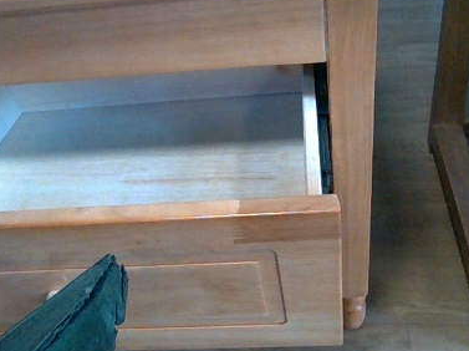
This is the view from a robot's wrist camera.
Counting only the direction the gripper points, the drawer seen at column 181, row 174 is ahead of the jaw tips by 32 centimeters.
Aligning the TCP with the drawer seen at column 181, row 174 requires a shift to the left.
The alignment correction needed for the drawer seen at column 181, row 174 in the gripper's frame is 10 centimeters left and 18 centimeters down.
